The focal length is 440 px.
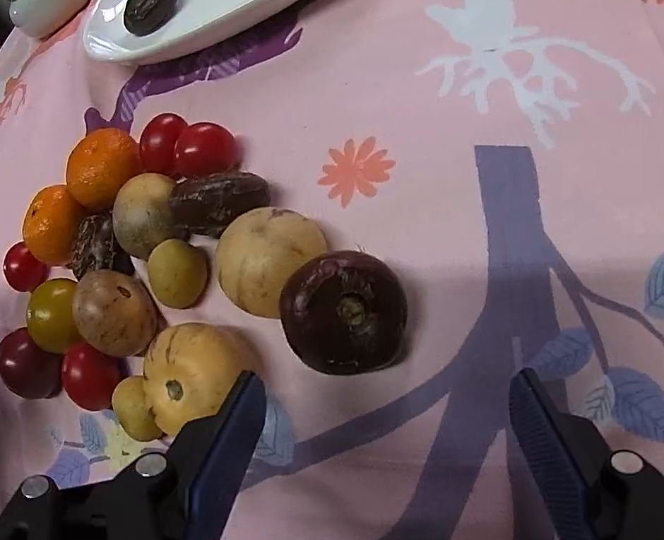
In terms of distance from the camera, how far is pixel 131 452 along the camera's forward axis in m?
0.18

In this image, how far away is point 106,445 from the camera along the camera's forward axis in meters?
0.18

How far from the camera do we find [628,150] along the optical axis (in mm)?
142

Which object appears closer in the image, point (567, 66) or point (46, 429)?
point (567, 66)

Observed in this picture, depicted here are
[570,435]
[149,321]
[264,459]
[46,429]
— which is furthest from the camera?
[46,429]

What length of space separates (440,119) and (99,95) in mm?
251

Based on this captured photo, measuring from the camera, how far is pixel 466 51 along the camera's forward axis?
7.23 inches

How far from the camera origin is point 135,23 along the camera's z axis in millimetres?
263

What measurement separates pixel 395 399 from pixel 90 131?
25.4 cm

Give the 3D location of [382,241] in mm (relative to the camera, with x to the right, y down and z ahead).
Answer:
(20, -11, 168)

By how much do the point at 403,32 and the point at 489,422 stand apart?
18.9 cm

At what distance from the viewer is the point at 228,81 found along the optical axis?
229 mm

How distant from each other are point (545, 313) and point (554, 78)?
10.7 centimetres

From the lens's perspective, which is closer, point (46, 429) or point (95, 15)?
point (46, 429)

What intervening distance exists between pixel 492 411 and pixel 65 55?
459 mm

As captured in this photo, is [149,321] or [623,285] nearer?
[623,285]

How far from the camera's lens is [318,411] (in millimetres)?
156

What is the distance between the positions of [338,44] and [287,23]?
0.05m

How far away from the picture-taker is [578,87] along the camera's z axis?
157 mm

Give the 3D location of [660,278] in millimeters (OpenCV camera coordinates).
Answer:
(120, 3, 126)

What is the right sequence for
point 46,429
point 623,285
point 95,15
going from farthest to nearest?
1. point 95,15
2. point 46,429
3. point 623,285

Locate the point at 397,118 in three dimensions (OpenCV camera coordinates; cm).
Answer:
(2.8, -6.8, 18.4)

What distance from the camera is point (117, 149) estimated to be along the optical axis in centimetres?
20.4
